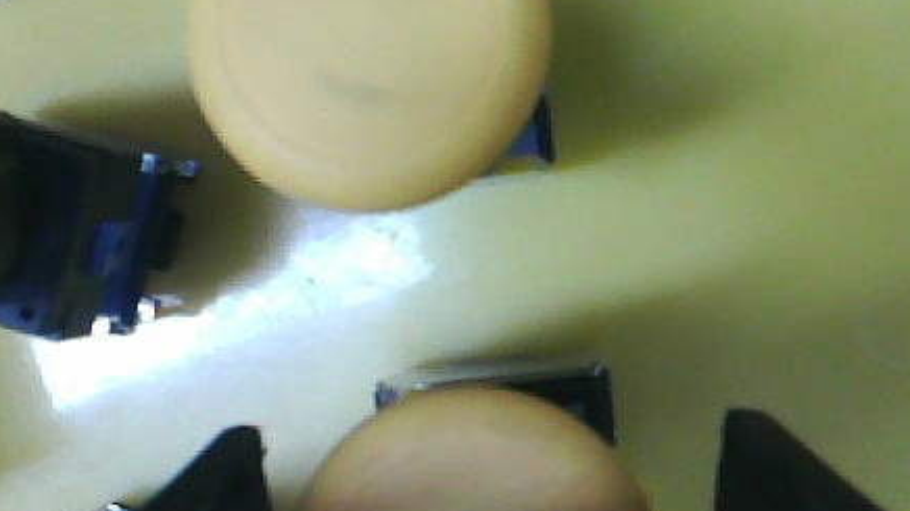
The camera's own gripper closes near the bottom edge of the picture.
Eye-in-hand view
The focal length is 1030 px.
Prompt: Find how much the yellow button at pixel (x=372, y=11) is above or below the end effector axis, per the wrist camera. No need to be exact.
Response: 5 cm up

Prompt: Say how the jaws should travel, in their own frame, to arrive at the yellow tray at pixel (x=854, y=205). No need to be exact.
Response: 6 cm to the right, 1 cm up, 7 cm forward

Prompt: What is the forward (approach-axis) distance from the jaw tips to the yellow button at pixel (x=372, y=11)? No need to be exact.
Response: 1 cm

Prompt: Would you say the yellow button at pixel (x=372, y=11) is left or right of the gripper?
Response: left

